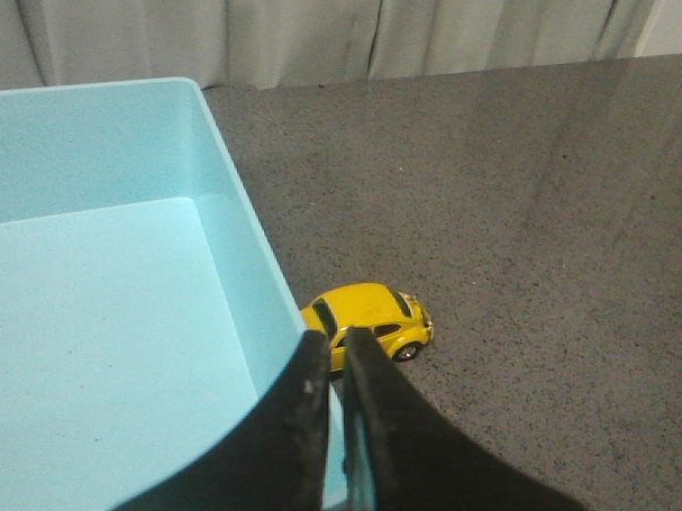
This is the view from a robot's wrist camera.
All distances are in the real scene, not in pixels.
1. dist the point at (514,345) to the point at (109,422)?
Looks like 25.2 centimeters.
2. Give me the depth of the point at (137,215).
The point at (137,215) sits about 42.8 centimeters away.
3. If I'm looking through this camera, how far away is the point at (236,226)?
That's 31.1 centimeters.
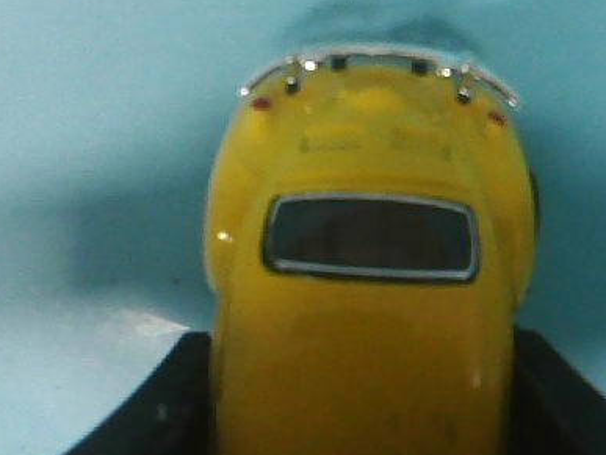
4. dist the point at (8,58) to the point at (57,240)?
Looks like 3.2 centimeters.
5. Give me the depth of the point at (257,124).
The point at (257,124) sits about 10.5 centimeters away.
6. If I'm looking through this camera, how far away is the point at (18,163)?
That's 13.7 centimeters.
